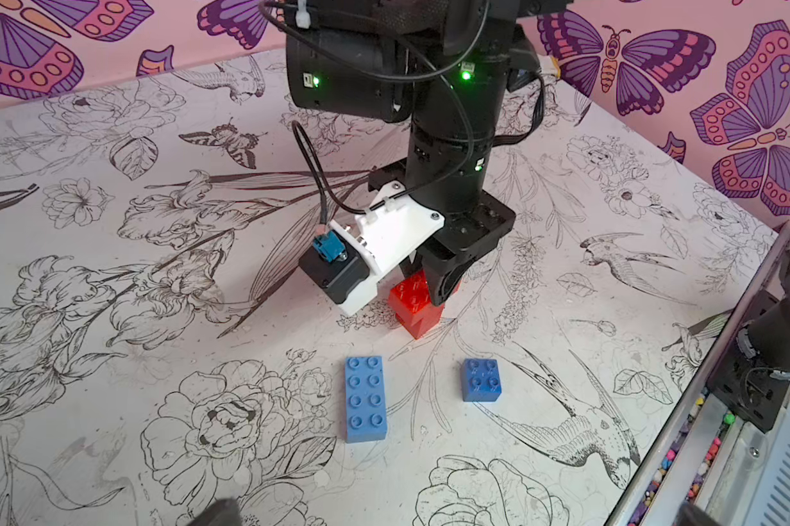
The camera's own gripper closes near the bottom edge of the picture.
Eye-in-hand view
What distance along the pointing axis separates the jaws from the short dark-blue brick at [481, 380]?
=> About 9.6 inches
Forward gap along the gripper's pointing direction between gripper tips and the long red lego brick at [409, 295]?
=> About 10.7 inches
How far are the pincers' tips from the long light-blue brick at [367, 400]?
=> About 10.8 inches
My fingers vs the short dark-blue brick at [481, 380]: how far apart, left to right?
=> 0.8 inches right
